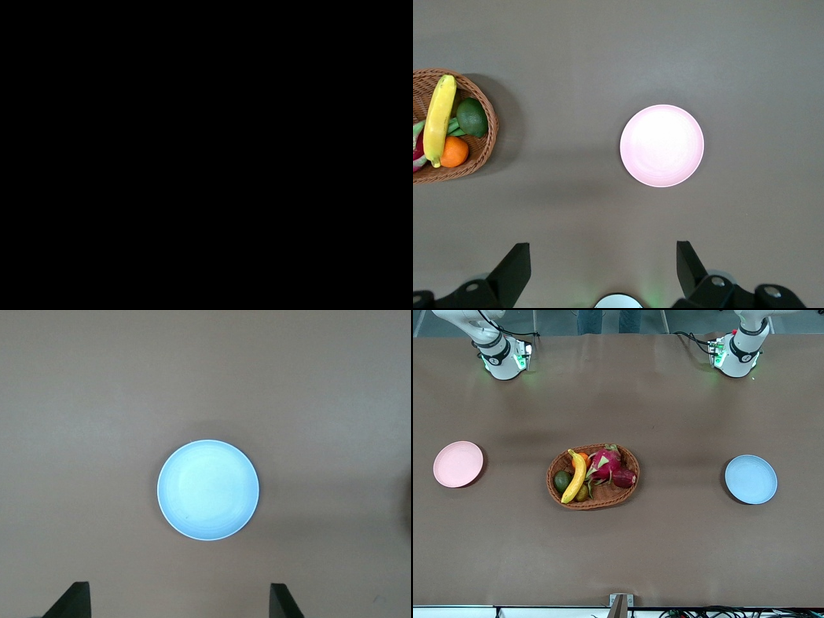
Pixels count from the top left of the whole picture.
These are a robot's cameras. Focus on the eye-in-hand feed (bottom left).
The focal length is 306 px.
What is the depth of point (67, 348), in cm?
59.0
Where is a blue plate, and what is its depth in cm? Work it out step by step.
Pixel: (207, 489)
Opposite edges: (156, 490), (259, 490)
Span in the image = 259 − 156 = 103 px
Real span ≈ 20.0 cm
Depth = focal length × real span / span in the image = 306 × 20.0 / 103 = 59.4 cm
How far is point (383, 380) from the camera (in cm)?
59.9
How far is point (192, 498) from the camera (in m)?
0.61
